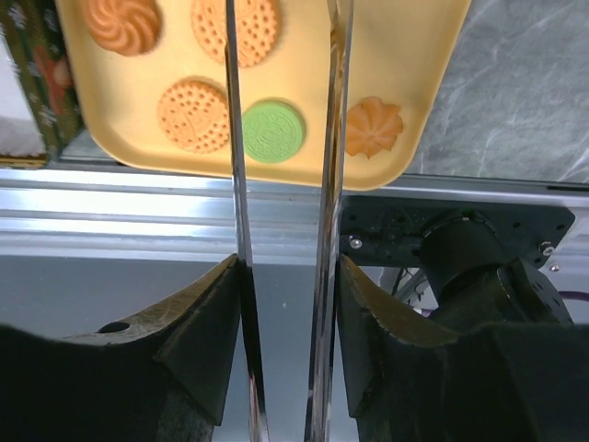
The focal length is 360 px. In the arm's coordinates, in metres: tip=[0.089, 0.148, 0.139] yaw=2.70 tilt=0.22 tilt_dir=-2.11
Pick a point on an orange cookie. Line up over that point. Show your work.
Orange cookie: at (193, 110)
Where the gripper would land: (291, 135)
Error right in the picture ~ -0.063 m
Error up in the picture ~ 0.020 m
Picture right, in the arm's axes = (cos(yaw), sin(yaw)) = (cos(2.70), sin(2.70)) = (-0.904, 0.427)
Picture up, in the arm's axes = (-sin(yaw), cos(yaw)) = (-0.427, -0.904)
Move = error right * picture right + error up * picture up = -0.063 * (-0.904, 0.427) + 0.020 * (-0.427, -0.904) = (0.048, -0.045) m
New position = tip + move = (0.089, 0.148) + (0.048, -0.045) = (0.137, 0.103) m
Distance to move = sqrt(0.048**2 + (-0.045)**2) = 0.066 m
Already lined up (within 0.02 m)? 0.066 >= 0.02, so no
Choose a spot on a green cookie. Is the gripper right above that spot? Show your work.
Green cookie: at (272, 123)
Where the gripper would land: (291, 135)
Error right in the picture ~ -0.012 m
Error up in the picture ~ 0.009 m
Picture right, in the arm's axes = (cos(yaw), sin(yaw)) = (cos(2.70), sin(2.70)) = (-0.904, 0.427)
Picture up, in the arm's axes = (-sin(yaw), cos(yaw)) = (-0.427, -0.904)
Move = error right * picture right + error up * picture up = -0.012 * (-0.904, 0.427) + 0.009 * (-0.427, -0.904) = (0.007, -0.013) m
New position = tip + move = (0.089, 0.148) + (0.007, -0.013) = (0.096, 0.135) m
Distance to move = sqrt(0.007**2 + (-0.013)**2) = 0.015 m
Lined up (within 0.02 m)? 0.015 < 0.02, so yes
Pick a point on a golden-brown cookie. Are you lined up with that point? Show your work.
Golden-brown cookie: at (123, 27)
Where the gripper would land: (291, 135)
Error right in the picture ~ -0.090 m
Error up in the picture ~ 0.069 m
Picture right, in the arm's axes = (cos(yaw), sin(yaw)) = (cos(2.70), sin(2.70)) = (-0.904, 0.427)
Picture up, in the arm's axes = (-sin(yaw), cos(yaw)) = (-0.427, -0.904)
Move = error right * picture right + error up * picture up = -0.090 * (-0.904, 0.427) + 0.069 * (-0.427, -0.904) = (0.052, -0.101) m
New position = tip + move = (0.089, 0.148) + (0.052, -0.101) = (0.141, 0.047) m
Distance to move = sqrt(0.052**2 + (-0.101)**2) = 0.114 m
Lined up (within 0.02 m)? 0.114 >= 0.02, so no
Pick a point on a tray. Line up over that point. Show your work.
Tray: at (403, 40)
Where the gripper would land: (291, 135)
Error right in the picture ~ 0.069 m
Error up in the picture ~ 0.058 m
Picture right, in the arm's axes = (cos(yaw), sin(yaw)) = (cos(2.70), sin(2.70)) = (-0.904, 0.427)
Picture up, in the arm's axes = (-sin(yaw), cos(yaw)) = (-0.427, -0.904)
Move = error right * picture right + error up * picture up = 0.069 * (-0.904, 0.427) + 0.058 * (-0.427, -0.904) = (-0.087, -0.023) m
New position = tip + move = (0.089, 0.148) + (-0.087, -0.023) = (0.002, 0.125) m
Distance to move = sqrt((-0.087)**2 + (-0.023)**2) = 0.090 m
Already lined up (within 0.02 m)? 0.090 >= 0.02, so no
